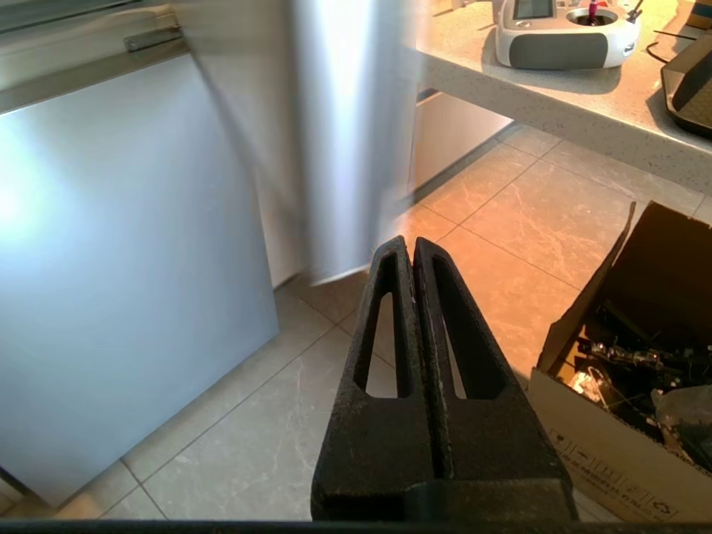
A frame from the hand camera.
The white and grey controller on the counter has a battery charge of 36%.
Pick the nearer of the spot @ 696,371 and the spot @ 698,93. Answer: spot @ 698,93
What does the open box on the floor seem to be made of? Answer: Brown cardboard
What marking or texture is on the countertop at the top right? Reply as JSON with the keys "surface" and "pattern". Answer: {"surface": "countertop", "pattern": "speckled"}
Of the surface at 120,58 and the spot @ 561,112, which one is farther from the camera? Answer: surface at 120,58
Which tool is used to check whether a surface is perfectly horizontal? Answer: A spirit level
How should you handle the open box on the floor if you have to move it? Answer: Keep it upright and support it from below so the loose items inside don't spill out.
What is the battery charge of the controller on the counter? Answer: The controller's battery charge is 36%.
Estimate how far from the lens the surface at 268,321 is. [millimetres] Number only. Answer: 1152
